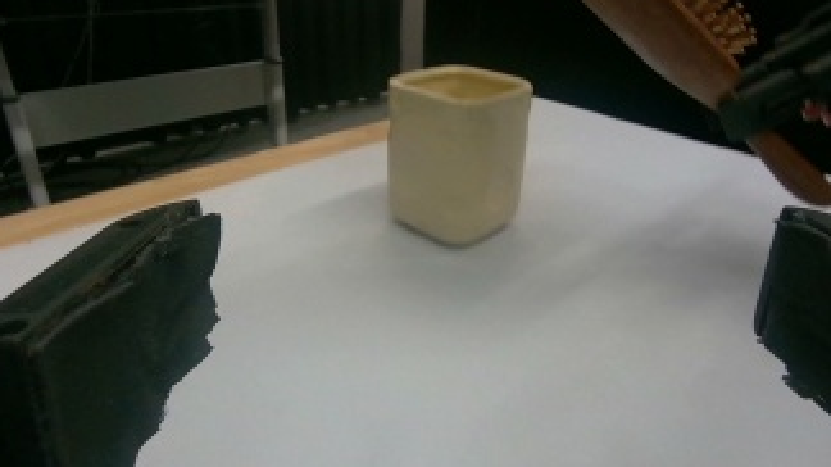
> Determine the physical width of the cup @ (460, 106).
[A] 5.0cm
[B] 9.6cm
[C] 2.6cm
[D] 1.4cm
[B]
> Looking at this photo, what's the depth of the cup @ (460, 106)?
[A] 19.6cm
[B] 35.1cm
[B]
